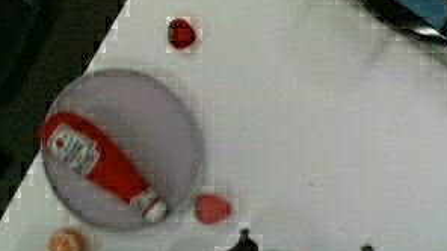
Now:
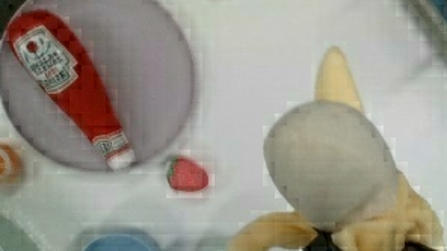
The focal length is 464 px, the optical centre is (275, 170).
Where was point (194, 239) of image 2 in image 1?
out of view
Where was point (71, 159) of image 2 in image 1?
[119, 227]
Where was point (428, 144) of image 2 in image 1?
[413, 113]
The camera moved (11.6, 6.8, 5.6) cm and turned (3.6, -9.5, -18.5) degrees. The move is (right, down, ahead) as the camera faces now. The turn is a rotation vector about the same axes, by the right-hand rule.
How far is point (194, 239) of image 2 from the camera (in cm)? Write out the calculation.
Match in image 1: out of view, so can't triangulate
Depth by eye ≈ 51.5 cm
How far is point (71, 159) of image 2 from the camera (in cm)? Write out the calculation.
Match in image 1: (119, 227)
Lens distortion: small
Corrected for the turn = (119, 227) rotated by (-3.6, 9.5, 18.5) degrees = (185, 215)
Shift in x = 185 − 71 = 114 px
Pixels from centre = 185 − 275 = -90 px
Depth = (focal length × move right − pixels from centre × move ahead) ÷ shift = (464 × 11.6 − (-90) × 5.6) ÷ 114 = (5382.4 − (-504)) ÷ 114 = 5886.4 ÷ 114 = 51.6 cm
